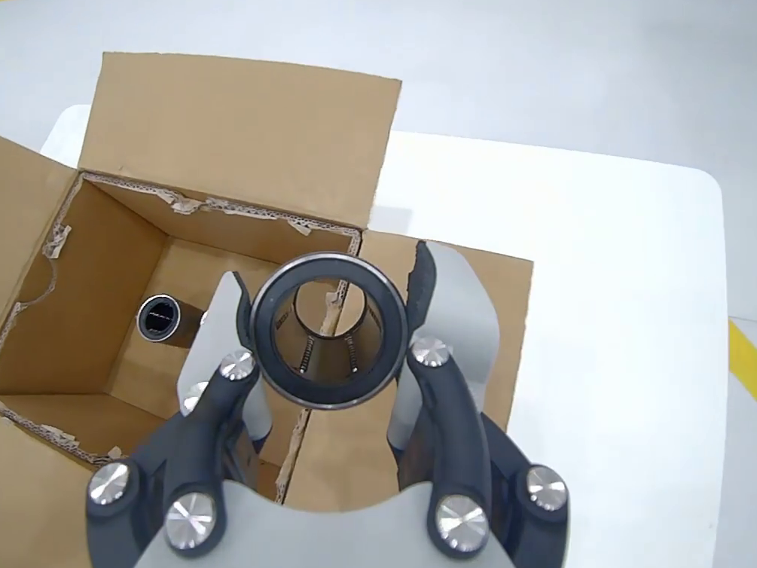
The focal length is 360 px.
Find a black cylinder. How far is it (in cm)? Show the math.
Pixel: (165, 320)
Edge pixels: (159, 342), (176, 299)
Size in pixels = √((176 − 159)² + (342 − 299)²) = 46 px
True size ≈ 4.8 cm
Distance from the camera = focal length × true size / size in pixels = 360 × 4.8 / 46 = 37.6 cm
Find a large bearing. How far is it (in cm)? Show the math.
Pixel: (322, 372)
Edge pixels: (316, 253), (342, 407)
Size in pixels = √((342 − 316)² + (407 − 253)²) = 156 px
True size ≈ 4.6 cm
Distance from the camera = focal length × true size / size in pixels = 360 × 4.6 / 156 = 10.6 cm
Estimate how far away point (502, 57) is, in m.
1.258
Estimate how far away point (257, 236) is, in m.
0.362
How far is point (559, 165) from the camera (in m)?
0.436
